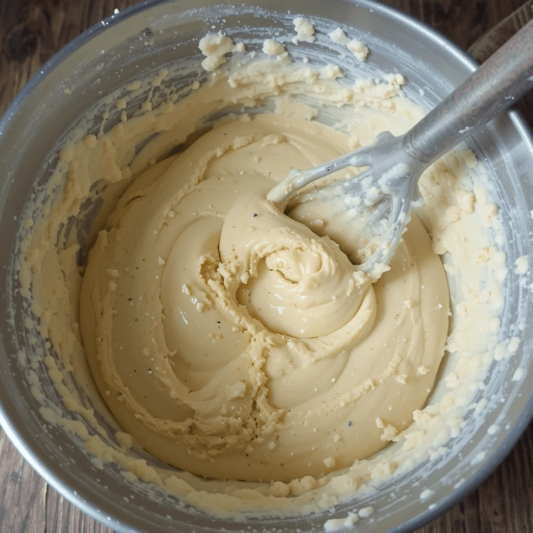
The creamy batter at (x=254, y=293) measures 21.0 cm across.
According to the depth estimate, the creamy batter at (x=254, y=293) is 37.1 cm from the camera.
